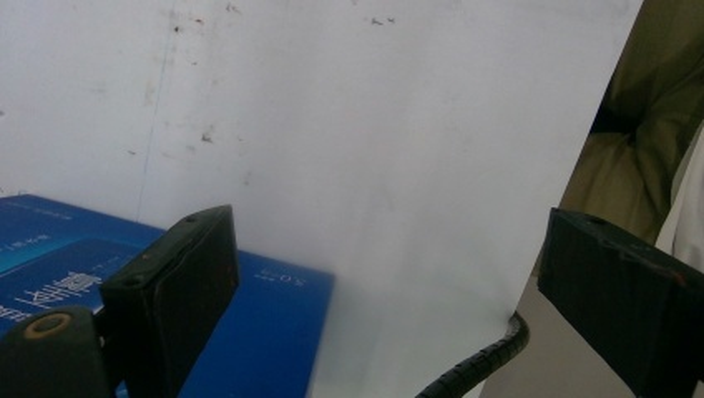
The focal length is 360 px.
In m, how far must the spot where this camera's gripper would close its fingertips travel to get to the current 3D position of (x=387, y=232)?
0.15

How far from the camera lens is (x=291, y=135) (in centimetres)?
25.6

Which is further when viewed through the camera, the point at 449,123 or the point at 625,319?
the point at 449,123

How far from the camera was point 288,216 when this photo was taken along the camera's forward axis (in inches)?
10.53

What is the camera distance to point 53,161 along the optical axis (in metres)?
0.27

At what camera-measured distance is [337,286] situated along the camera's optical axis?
27.5cm

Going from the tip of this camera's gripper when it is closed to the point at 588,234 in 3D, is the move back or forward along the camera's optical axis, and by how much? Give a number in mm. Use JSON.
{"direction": "back", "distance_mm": 32}

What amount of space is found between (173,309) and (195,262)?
11 millimetres

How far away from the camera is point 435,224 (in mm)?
264

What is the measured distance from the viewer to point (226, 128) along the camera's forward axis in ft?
0.84

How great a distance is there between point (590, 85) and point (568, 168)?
0.187ft

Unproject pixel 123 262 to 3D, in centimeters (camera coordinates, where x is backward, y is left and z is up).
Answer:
(-20.9, 13.3, -3.7)

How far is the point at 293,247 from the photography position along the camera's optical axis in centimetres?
27.2

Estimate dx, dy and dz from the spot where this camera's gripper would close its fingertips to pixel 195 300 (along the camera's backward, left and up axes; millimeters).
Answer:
(40, 42, -13)

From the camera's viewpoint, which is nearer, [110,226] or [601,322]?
[601,322]

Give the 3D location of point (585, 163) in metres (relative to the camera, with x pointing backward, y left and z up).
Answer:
(-0.373, -0.242, 0.038)

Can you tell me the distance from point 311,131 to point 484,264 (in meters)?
0.16

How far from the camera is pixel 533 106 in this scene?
9.69 inches

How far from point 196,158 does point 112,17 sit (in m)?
0.11

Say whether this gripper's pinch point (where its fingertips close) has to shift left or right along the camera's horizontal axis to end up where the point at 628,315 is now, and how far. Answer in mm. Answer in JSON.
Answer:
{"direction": "right", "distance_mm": 46}

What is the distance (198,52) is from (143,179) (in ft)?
0.34

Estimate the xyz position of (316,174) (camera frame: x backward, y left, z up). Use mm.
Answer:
(-261, 26, 18)

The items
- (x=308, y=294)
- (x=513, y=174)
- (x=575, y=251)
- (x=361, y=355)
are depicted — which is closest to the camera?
(x=575, y=251)

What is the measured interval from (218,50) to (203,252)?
21.5 centimetres

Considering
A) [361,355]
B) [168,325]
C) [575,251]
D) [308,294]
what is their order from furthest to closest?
[361,355] → [308,294] → [575,251] → [168,325]

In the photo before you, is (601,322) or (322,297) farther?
(322,297)

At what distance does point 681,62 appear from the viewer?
0.33 m
